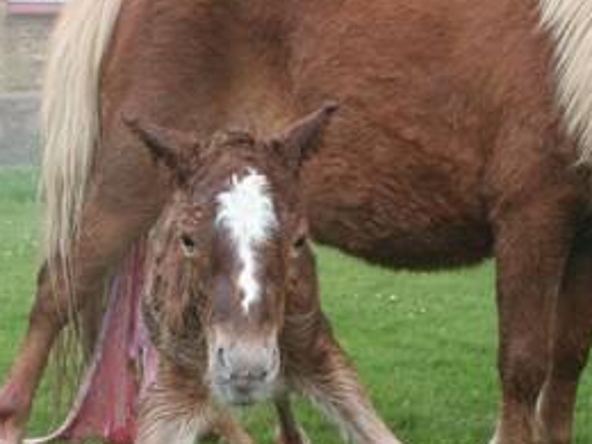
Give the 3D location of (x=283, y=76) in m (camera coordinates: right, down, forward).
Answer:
(-0.05, -0.55, 5.70)

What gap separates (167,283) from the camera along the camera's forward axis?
392 centimetres

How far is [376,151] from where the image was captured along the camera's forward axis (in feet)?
17.7

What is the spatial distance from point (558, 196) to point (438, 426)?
1569 millimetres

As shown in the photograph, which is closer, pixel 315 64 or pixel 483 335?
pixel 315 64

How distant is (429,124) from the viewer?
5.35 m

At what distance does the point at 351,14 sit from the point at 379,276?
5.69 m

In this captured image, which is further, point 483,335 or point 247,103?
point 483,335

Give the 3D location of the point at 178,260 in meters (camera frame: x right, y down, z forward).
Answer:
(-0.30, 0.10, 3.81)

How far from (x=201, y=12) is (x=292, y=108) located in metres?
0.51

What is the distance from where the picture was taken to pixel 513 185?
514 centimetres

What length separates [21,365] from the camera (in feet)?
19.1

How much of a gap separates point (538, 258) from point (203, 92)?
144cm

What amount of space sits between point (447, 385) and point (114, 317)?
6.65 ft

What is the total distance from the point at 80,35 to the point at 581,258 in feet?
7.02

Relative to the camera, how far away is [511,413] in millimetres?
5130

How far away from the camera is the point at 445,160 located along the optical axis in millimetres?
5325

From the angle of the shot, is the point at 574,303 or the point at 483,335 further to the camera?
the point at 483,335

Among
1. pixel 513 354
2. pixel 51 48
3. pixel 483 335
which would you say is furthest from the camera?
pixel 483 335

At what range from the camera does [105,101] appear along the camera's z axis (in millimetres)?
5855

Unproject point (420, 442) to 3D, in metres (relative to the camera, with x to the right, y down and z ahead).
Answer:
(0.50, 0.89, 6.03)

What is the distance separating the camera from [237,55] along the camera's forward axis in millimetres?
5737

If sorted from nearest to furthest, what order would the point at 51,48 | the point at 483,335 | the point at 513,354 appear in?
the point at 513,354
the point at 51,48
the point at 483,335
